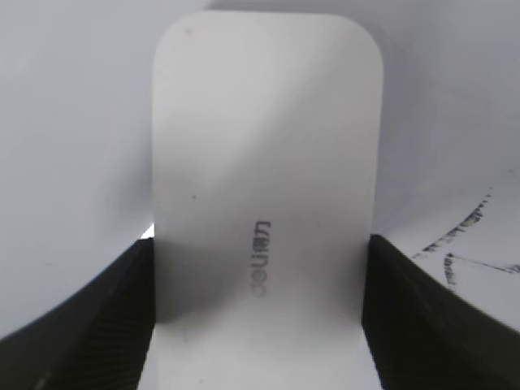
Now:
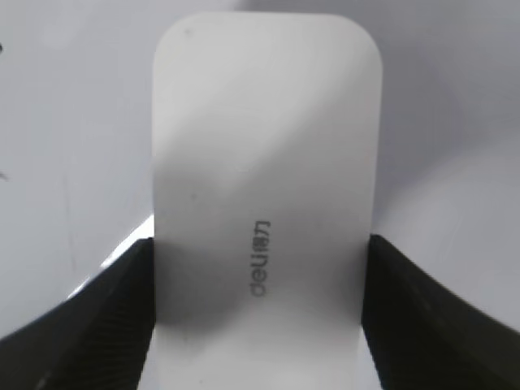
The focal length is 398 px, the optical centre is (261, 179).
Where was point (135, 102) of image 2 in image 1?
[19, 93]
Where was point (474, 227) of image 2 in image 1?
[430, 197]
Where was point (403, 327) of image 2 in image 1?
on the gripper
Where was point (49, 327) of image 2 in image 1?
on the gripper
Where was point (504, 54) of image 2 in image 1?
out of view
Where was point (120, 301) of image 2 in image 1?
on the gripper
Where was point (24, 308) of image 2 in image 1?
out of view
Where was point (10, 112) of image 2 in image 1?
out of view
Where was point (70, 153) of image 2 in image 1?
out of view
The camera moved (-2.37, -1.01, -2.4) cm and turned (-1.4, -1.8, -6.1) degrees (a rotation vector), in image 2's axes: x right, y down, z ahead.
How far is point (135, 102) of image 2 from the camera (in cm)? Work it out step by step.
In image 1: (19, 93)
Lens distortion: small
With the camera's turn undone = (19, 93) rotated by (1.4, 1.8, 6.1) degrees = (45, 60)
Parallax in x = 45 - 135 = -90 px
Pixels from centre = 45 - 261 = -216 px
Depth = (focal length * move right - pixels from centre * move ahead) / parallax = (398 * (-2.37) - (-216) * (-2.4)) / (-90) = (-943.26 - 518.4) / (-90) = -1461.66 / (-90) = 16.2 cm
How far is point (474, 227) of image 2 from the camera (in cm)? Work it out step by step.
In image 1: (430, 197)
Lens distortion: small
With the camera's turn undone = (430, 197) rotated by (1.4, 1.8, 6.1) degrees = (442, 206)
Parallax in x = 442 - 474 = -32 px
Pixels from centre = 442 - 261 = 181 px
Depth = (focal length * move right - pixels from centre * move ahead) / parallax = (398 * (-2.37) - 181 * (-2.4)) / (-32) = (-943.26 - (-434.4)) / (-32) = -508.86 / (-32) = 15.9 cm
